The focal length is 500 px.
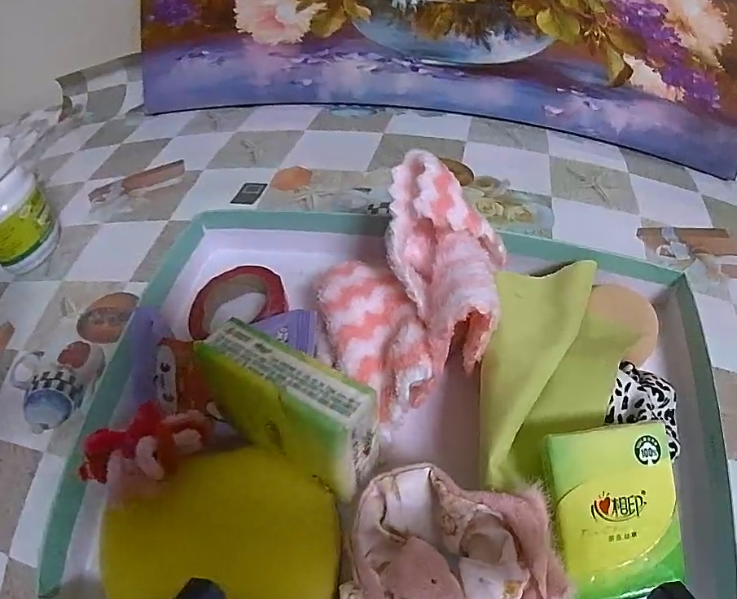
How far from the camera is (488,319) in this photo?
0.629 feet

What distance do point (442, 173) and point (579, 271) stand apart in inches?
3.44

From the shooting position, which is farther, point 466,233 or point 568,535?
point 466,233

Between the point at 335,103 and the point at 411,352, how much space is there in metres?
0.323

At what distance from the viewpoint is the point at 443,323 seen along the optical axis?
0.192m

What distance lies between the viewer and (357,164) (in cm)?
36.8

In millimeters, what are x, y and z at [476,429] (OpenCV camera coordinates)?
(49, 58, 215)

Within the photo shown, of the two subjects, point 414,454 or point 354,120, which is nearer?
point 414,454

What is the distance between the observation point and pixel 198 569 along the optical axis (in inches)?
6.01

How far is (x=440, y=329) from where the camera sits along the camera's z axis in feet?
0.637

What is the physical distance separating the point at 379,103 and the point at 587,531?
39.5 centimetres

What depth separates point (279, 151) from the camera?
390 millimetres

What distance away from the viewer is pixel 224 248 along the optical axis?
1.000 feet

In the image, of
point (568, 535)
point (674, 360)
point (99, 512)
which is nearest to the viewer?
point (568, 535)

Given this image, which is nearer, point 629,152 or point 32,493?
point 32,493

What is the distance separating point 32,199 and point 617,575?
418mm

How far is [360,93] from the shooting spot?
1.417ft

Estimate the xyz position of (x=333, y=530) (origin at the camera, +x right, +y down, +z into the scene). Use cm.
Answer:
(-1.4, 8.0, 16.2)

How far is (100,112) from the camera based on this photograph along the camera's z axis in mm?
520

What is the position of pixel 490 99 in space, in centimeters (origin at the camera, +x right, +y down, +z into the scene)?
(9.8, -18.1, 40.7)

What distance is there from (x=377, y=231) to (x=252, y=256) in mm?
79

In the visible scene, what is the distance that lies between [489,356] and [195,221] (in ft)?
0.630

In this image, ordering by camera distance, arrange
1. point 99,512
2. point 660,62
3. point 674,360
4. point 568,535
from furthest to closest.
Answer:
point 660,62, point 674,360, point 99,512, point 568,535
